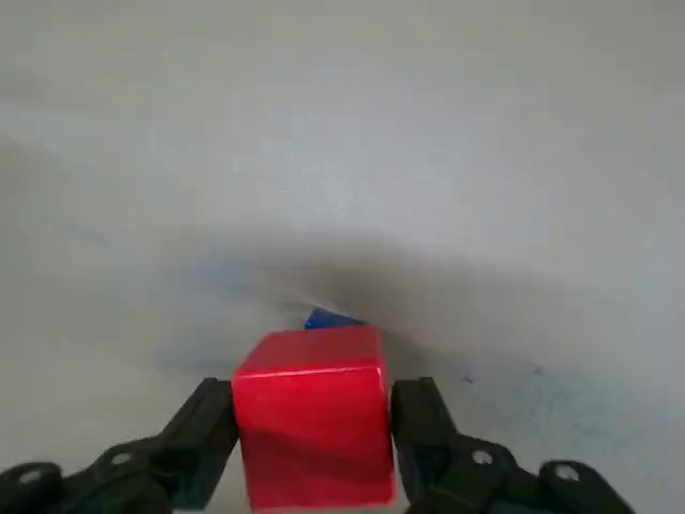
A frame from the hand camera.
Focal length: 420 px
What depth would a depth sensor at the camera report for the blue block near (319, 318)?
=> 0.22 metres.
